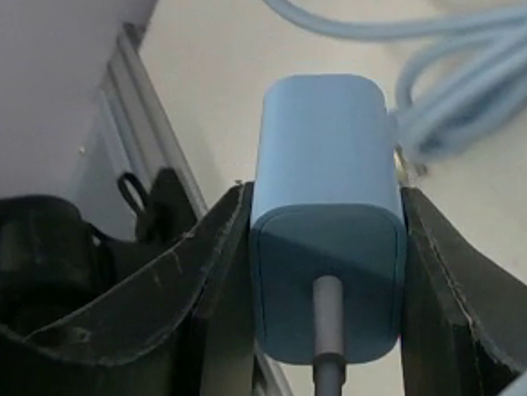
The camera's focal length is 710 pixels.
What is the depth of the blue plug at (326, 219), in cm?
12.0
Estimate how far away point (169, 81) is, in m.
0.594
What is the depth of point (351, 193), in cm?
12.0
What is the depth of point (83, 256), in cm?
41.6
